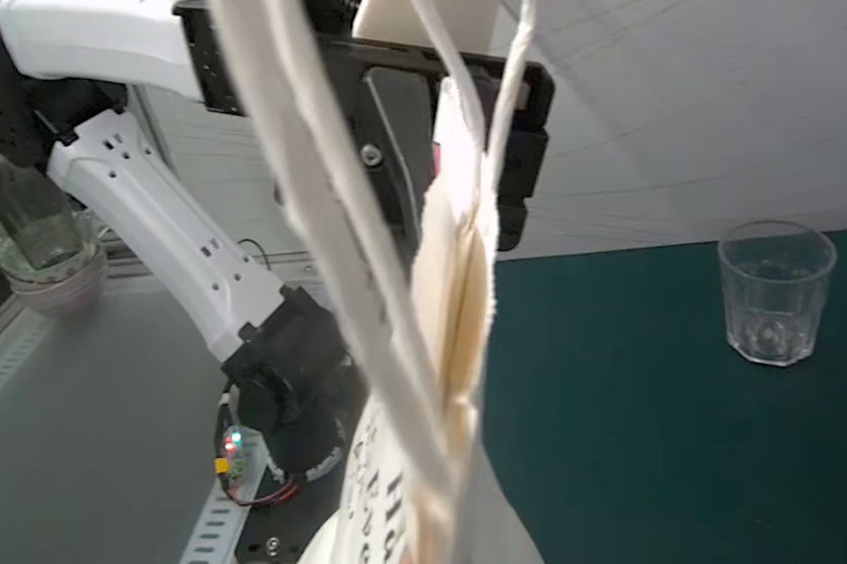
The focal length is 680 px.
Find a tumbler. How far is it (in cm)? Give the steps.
Position in the image: (772, 293)
Opposite edges: (749, 360), (785, 223)
Apparent size = sqrt((785 - 749)**2 + (360 - 223)**2) = 142 px
Actual size ~ 11.5 cm
Distance = focal length * actual size / apparent size = 680 * 11.5 / 142 = 55.1 cm
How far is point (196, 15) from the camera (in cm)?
38.0
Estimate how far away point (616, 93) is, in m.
0.693
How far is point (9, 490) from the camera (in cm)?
65.9
